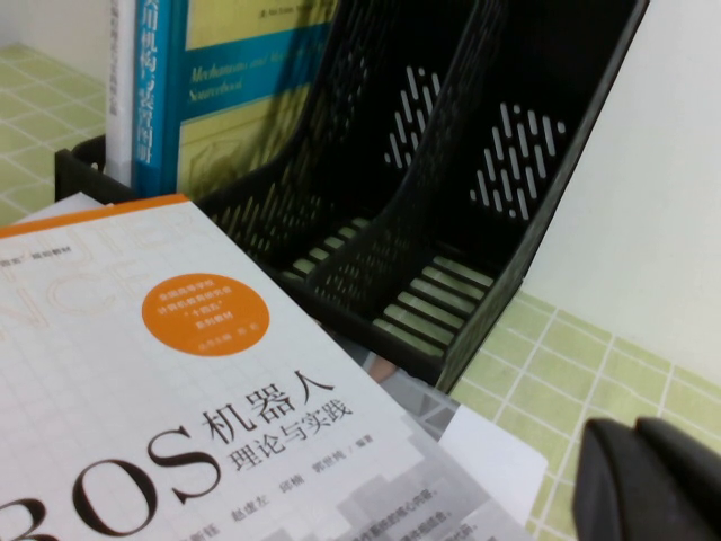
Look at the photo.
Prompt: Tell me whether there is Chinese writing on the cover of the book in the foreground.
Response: Yes, there is.

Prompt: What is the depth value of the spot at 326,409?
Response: 9.6 inches.

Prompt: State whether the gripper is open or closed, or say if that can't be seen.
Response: It can't be told from this photo, as only a blurry dark shape shows at the lower right edge.

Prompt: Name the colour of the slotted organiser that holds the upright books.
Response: The organiser is black.

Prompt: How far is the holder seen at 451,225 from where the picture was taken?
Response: 20.2 inches.

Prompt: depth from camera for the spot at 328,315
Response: 12.6 inches.

